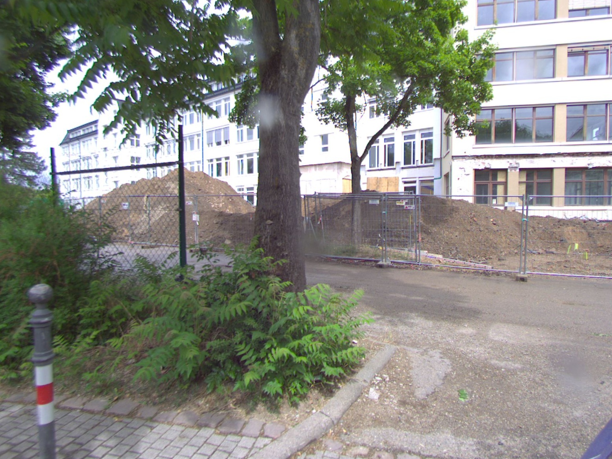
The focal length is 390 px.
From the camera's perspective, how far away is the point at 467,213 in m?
15.9

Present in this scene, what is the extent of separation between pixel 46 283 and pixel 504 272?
388 inches

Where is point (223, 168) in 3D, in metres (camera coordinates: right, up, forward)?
(-11.30, 8.07, 53.68)

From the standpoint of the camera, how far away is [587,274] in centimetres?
1022

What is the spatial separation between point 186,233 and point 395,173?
3413 cm

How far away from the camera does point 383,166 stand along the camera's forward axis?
37.2 metres

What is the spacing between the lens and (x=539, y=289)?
26.4 feet

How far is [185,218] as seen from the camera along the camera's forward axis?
13.4 ft

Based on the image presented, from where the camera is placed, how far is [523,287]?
28.6 feet

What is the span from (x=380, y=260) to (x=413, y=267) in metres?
0.96

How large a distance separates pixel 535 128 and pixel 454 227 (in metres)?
22.5

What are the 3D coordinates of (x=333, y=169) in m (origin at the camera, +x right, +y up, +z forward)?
(2.68, 5.45, 36.88)

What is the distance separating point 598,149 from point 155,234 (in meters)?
27.8

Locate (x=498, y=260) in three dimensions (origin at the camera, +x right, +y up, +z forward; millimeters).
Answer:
(6438, -1009, 12834)

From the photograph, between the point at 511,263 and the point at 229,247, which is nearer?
the point at 229,247

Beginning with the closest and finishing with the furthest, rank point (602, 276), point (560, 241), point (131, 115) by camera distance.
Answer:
point (131, 115), point (602, 276), point (560, 241)

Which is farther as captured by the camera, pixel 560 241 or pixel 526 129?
pixel 526 129

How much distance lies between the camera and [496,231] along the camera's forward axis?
1518 centimetres

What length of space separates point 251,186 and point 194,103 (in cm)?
4761

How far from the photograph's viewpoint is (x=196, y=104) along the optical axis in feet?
9.69

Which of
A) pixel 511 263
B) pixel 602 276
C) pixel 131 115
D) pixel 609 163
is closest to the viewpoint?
pixel 131 115

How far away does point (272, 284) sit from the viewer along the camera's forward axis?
8196mm

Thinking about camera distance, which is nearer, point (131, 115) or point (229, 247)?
point (131, 115)
